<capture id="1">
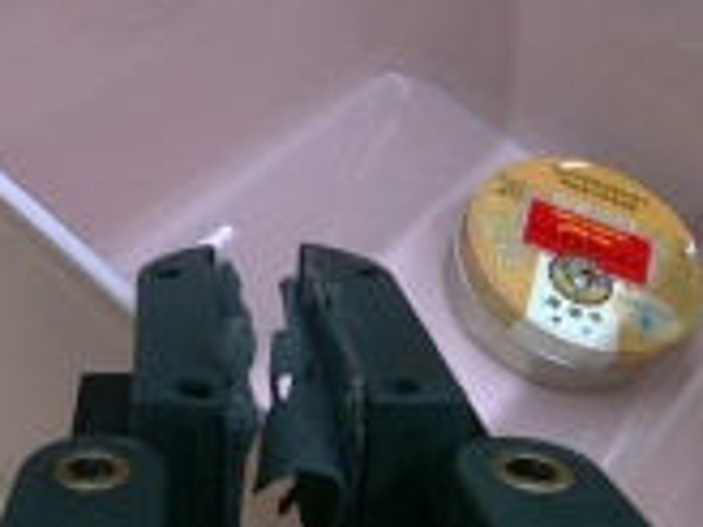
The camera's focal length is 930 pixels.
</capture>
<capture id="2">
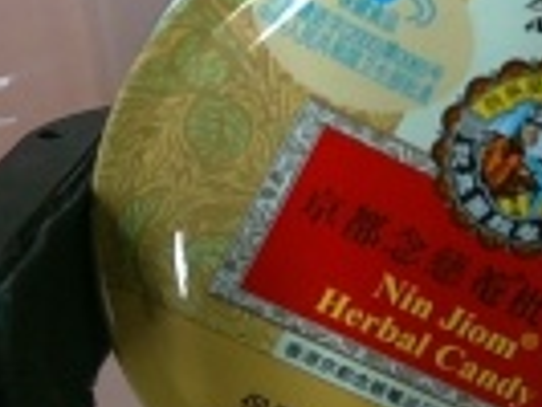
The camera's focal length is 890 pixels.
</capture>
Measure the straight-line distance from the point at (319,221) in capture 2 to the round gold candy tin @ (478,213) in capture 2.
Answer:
13 millimetres
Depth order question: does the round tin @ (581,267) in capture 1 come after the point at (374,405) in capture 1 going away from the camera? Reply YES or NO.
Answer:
YES
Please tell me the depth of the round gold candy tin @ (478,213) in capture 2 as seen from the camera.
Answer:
71 millimetres
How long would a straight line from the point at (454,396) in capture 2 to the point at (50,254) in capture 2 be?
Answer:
36 millimetres
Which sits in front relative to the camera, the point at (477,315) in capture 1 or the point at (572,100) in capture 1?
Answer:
The point at (477,315) in capture 1
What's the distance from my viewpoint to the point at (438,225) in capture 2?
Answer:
72 millimetres
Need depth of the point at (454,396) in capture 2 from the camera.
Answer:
78 millimetres
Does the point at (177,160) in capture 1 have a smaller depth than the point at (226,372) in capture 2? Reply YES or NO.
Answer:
NO
